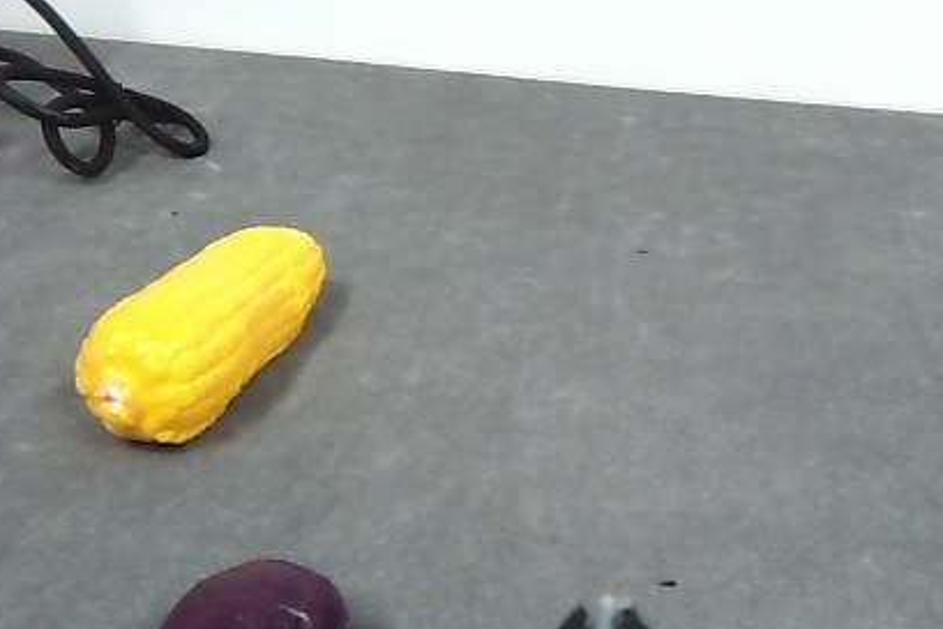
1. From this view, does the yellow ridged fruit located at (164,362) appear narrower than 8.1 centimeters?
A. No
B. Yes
B. Yes
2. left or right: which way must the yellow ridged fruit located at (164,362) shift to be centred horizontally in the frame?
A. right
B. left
A. right
